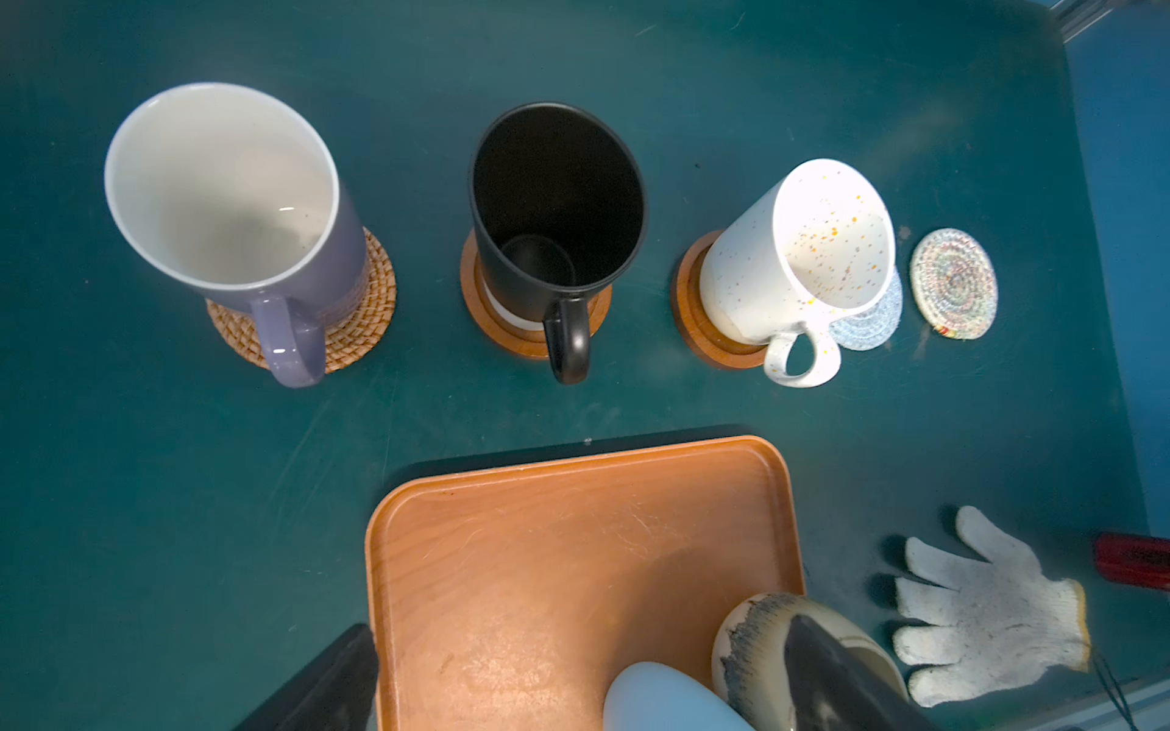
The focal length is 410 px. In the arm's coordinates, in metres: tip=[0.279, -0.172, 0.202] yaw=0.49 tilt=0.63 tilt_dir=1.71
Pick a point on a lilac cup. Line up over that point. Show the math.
Lilac cup: pixel (253, 209)
Going straight down, the gripper lands at: (503, 516)
Offset right in the image ≈ -0.148 m
Offset up in the image ≈ 0.171 m
Image right, in the arm's axes = (cos(yaw), sin(yaw)) = (cos(0.49), sin(0.49)) = (0.882, 0.471)
Image up, in the arm's axes = (-sin(yaw), cos(yaw)) = (-0.471, 0.882)
Move = offset right × image right + offset up × image up = -0.148 × (0.882, 0.471) + 0.171 × (-0.471, 0.882) = (-0.211, 0.081) m
Target = tip + move = (0.279, -0.172) + (-0.211, 0.081) = (0.068, -0.091) m
Length of the move = √((-0.211)² + 0.081²) = 0.226 m
Lined up to begin with (within 0.02 m)? 0.226 ≥ 0.02, so no
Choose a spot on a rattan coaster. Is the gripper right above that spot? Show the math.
Rattan coaster: pixel (367, 303)
Going straight down, the gripper lands at: (503, 516)
Offset right in the image ≈ -0.089 m
Offset up in the image ≈ 0.128 m
Image right, in the arm's axes = (cos(yaw), sin(yaw)) = (cos(0.49), sin(0.49)) = (0.882, 0.471)
Image up, in the arm's axes = (-sin(yaw), cos(yaw)) = (-0.471, 0.882)
Move = offset right × image right + offset up × image up = -0.089 × (0.882, 0.471) + 0.128 × (-0.471, 0.882) = (-0.139, 0.071) m
Target = tip + move = (0.279, -0.172) + (-0.139, 0.071) = (0.140, -0.101) m
Length of the move = √((-0.139)² + 0.071²) = 0.156 m
Lined up (within 0.02 m)? 0.156 ≥ 0.02, so no
